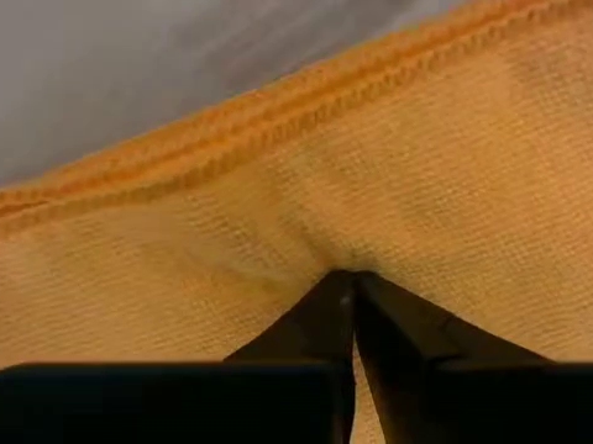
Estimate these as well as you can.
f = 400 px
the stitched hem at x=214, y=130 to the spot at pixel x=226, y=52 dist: 1.7cm
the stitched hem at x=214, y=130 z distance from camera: 9.1cm
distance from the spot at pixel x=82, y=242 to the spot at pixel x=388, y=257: 7.5cm
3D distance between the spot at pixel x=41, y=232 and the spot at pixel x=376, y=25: 9.2cm
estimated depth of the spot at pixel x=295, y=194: 9.4cm
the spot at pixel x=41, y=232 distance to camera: 9.7cm
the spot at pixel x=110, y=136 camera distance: 9.2cm
